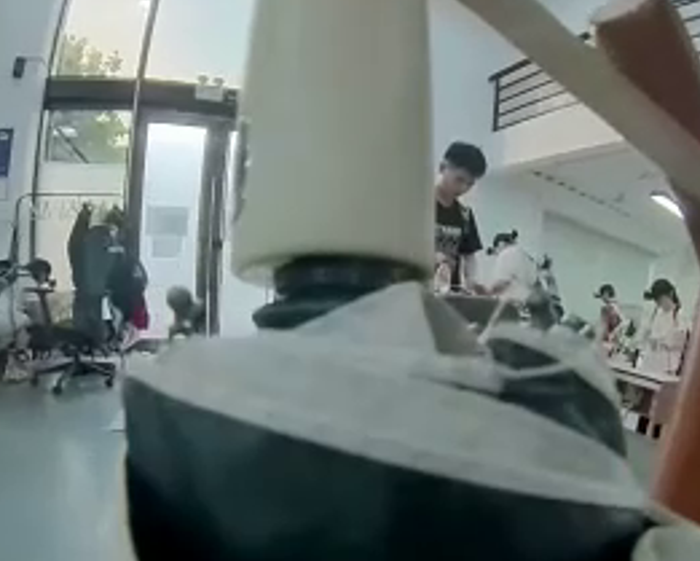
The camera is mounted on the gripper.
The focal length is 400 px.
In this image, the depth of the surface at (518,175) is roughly four hundred ninety-one centimetres.
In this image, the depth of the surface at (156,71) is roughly three hundred seventy centimetres.
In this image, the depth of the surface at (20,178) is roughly three hundred eleven centimetres.
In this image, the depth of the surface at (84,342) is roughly two hundred sixty-one centimetres.
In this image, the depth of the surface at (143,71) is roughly three hundred sixty-four centimetres.
